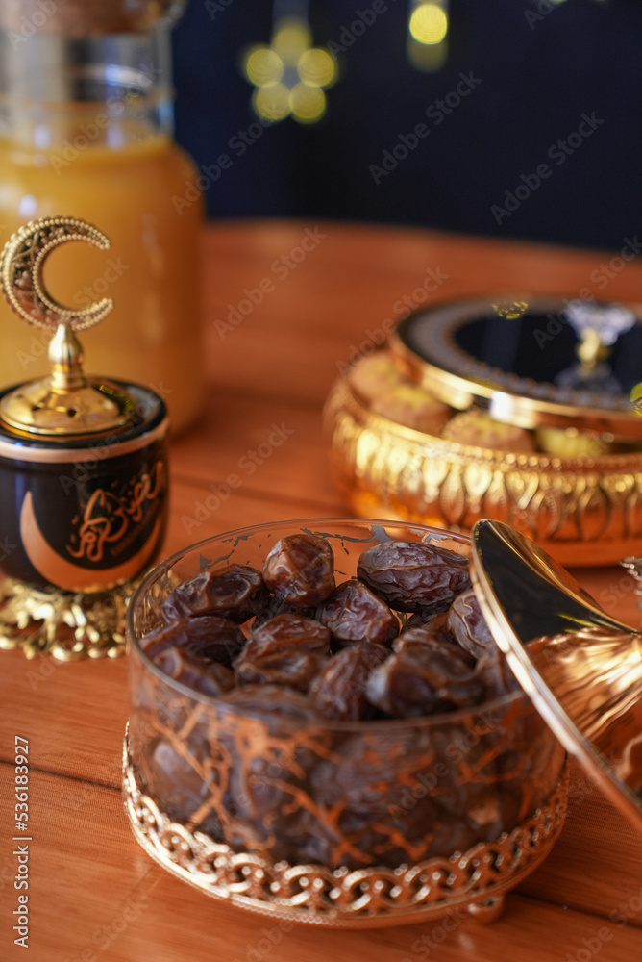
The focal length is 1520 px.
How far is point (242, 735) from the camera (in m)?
0.455
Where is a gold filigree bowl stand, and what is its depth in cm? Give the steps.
Pixel: (346, 884)
Endpoints: (142, 846), (523, 876)
Apparent span = sqrt((523 - 142)^2 + (876 - 846)^2) = 382 px
Actual span ≈ 11.9 cm
Distance from the camera = focal length * actual span / apparent span = 1520 * 11.9 / 382 = 47.4 cm
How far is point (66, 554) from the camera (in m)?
0.622
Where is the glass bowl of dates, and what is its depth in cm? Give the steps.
Pixel: (332, 726)
Endpoints: (139, 592), (535, 865)
Apparent span = sqrt((535 - 139)^2 + (865 - 592)^2) = 481 px
Actual span ≈ 15.1 cm
Distance from the camera = focal length * actual span / apparent span = 1520 * 15.1 / 481 = 47.7 cm
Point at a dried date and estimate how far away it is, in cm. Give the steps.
Pixel: (413, 575)
Endpoints: (358, 567), (469, 583)
Apparent span = sqrt((469 - 358)^2 + (583 - 567)^2) = 112 px
Actual span ≈ 4.1 cm
Distance from the camera = focal length * actual span / apparent span = 1520 * 4.1 / 112 = 55.6 cm
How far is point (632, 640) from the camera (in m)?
0.512
